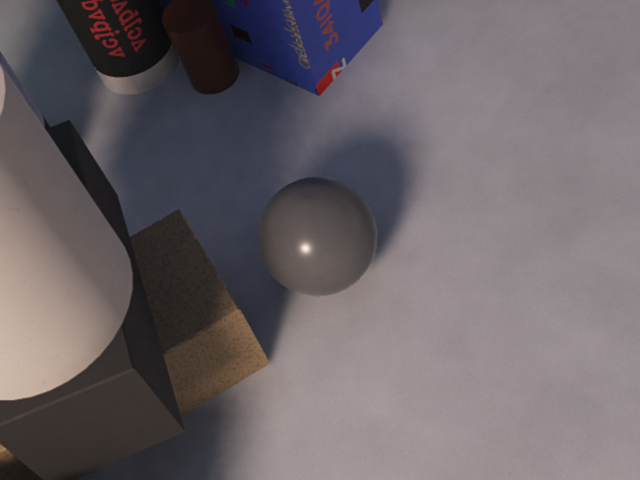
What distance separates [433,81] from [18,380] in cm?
29.6

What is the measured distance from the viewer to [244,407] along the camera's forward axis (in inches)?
18.69

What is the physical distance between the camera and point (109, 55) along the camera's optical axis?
0.578 meters

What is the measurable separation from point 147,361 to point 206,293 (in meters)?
0.061

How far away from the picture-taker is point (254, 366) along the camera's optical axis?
18.85 inches

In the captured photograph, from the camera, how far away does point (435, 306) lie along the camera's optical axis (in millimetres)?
483

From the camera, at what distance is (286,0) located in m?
0.514

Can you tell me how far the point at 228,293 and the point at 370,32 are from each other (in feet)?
0.687

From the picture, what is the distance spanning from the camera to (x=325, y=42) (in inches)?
21.78

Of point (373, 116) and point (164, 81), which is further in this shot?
point (164, 81)

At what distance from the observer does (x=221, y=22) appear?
578mm

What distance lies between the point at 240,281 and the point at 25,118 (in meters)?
0.213

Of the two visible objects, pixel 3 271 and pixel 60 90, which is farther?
pixel 60 90

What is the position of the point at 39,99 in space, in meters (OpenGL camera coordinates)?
(-0.170, 0.085, -0.619)

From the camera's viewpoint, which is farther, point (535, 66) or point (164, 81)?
point (164, 81)

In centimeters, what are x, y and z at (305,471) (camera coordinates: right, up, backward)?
(-0.6, -10.2, -45.1)

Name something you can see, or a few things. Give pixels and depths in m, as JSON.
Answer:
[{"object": "ball", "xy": [317, 236], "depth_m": 0.456}]

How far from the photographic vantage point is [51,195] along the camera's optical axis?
12.87 inches
